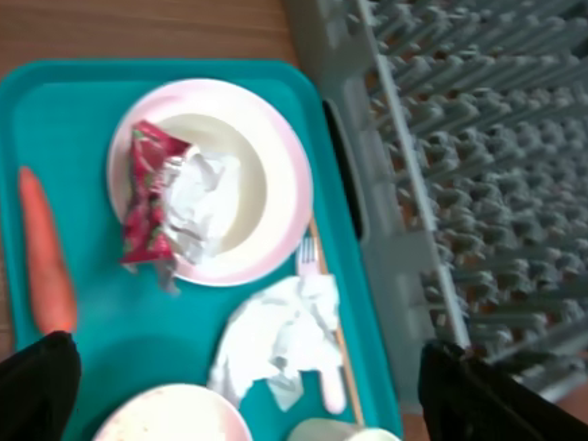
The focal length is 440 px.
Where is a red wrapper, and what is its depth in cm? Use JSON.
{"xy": [155, 146], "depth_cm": 31.5}
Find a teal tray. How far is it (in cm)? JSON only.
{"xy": [149, 332], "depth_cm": 35.0}
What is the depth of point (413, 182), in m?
0.368
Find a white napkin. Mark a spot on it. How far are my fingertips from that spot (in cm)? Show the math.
Where the fingertips would meet: at (246, 354), depth ≈ 9.5 cm
White napkin: at (278, 344), depth ≈ 36.1 cm
Forward = object depth − fingertip depth = 36.1 − 9.5 = 26.6 cm
Right of the fingertips ≈ 2.4 cm
Down from the fingertips ≈ 8.6 cm
Total distance = √(forward² + right² + down²) = √(26.6² + 2.4² + 8.6²) = 28.1 cm
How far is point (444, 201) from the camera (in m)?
0.504
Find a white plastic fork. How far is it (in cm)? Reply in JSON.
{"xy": [308, 254], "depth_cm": 41.8}
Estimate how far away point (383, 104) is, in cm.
39.5
